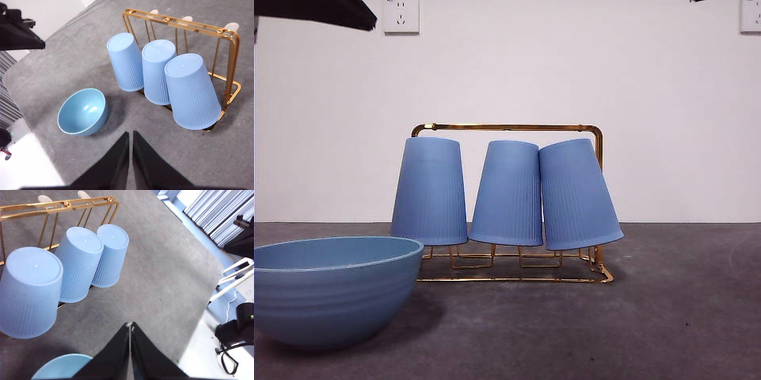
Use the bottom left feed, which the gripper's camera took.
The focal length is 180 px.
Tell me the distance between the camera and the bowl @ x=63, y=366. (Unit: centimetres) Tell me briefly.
It's about 26.4 cm away.

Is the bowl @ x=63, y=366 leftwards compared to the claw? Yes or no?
Yes

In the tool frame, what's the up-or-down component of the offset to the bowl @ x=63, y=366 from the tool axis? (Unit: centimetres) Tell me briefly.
That's 13.2 cm down, gripper frame.

